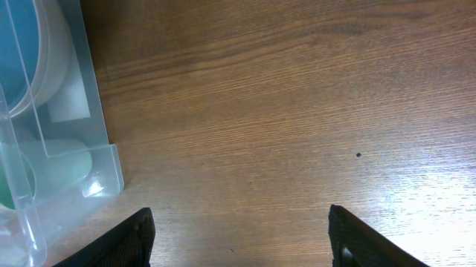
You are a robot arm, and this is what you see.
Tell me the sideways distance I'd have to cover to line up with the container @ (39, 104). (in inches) 9.2 inches to the left
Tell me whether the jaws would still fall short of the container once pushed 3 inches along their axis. yes
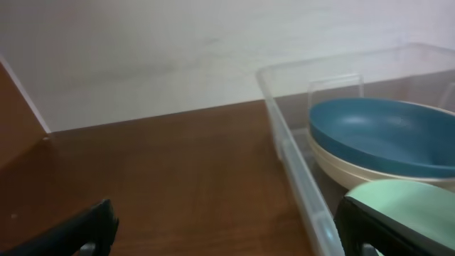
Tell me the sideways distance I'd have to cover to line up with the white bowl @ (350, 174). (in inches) 5.4 inches to the right
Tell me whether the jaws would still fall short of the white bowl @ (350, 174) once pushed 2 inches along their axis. yes
